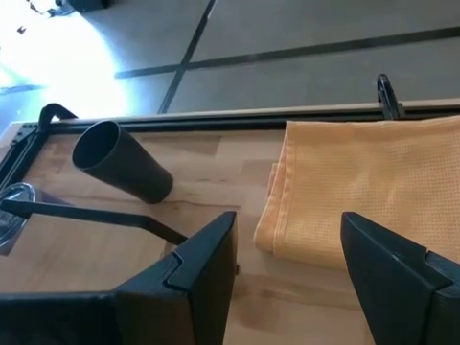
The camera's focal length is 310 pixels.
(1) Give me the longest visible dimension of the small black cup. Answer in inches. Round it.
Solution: Roughly 6 in
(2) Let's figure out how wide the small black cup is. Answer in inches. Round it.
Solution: Roughly 3 in
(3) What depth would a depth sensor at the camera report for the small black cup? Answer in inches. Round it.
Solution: Roughly 16 in
